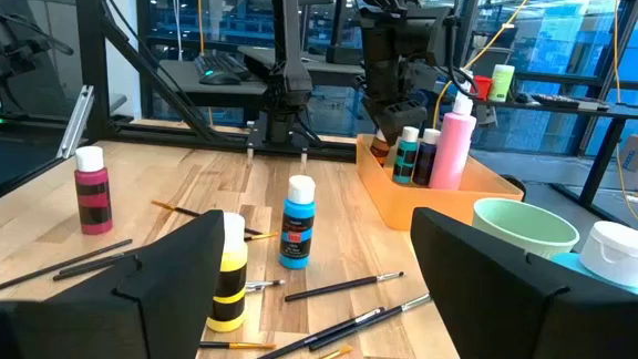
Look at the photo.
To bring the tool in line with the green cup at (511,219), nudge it right.
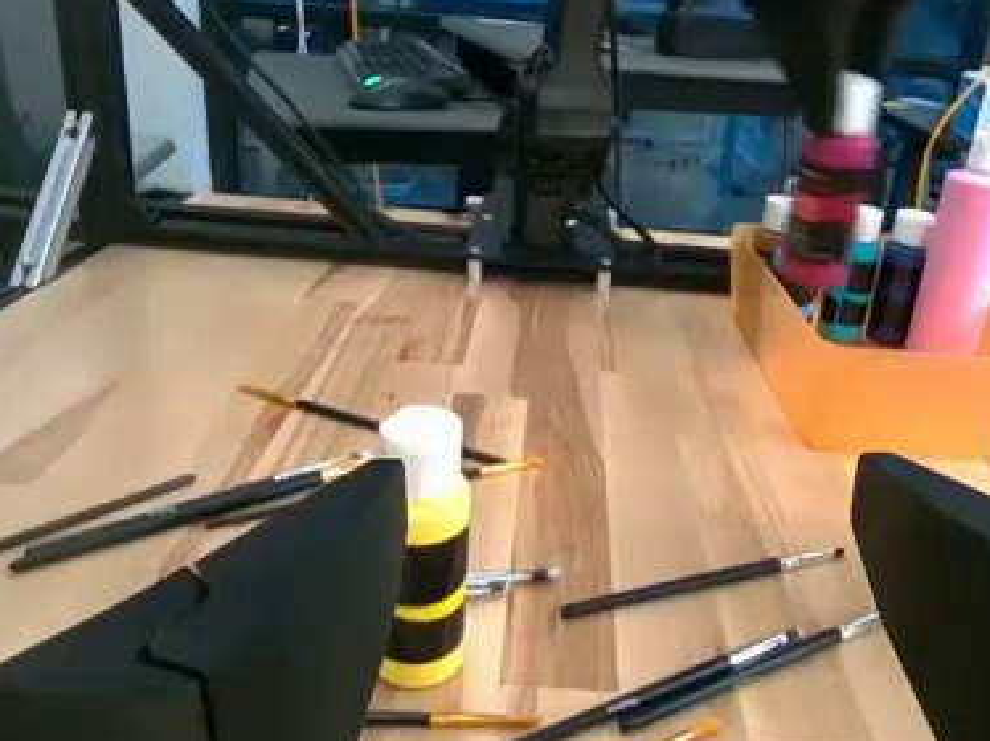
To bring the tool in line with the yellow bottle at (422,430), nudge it left.
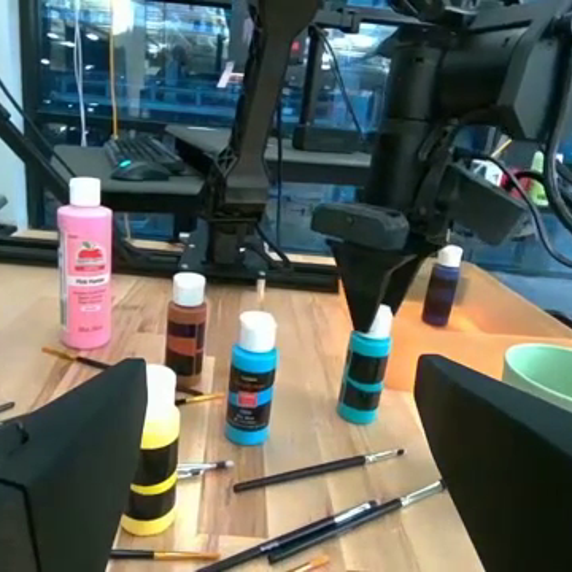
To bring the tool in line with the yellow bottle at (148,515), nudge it left.
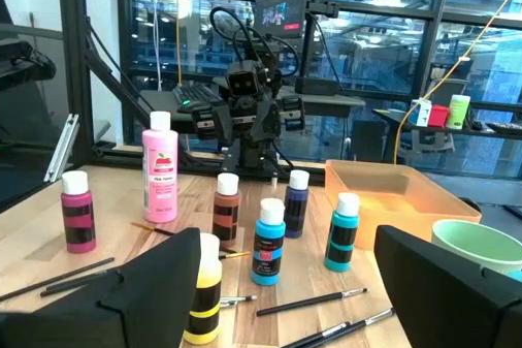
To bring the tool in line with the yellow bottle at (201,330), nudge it left.
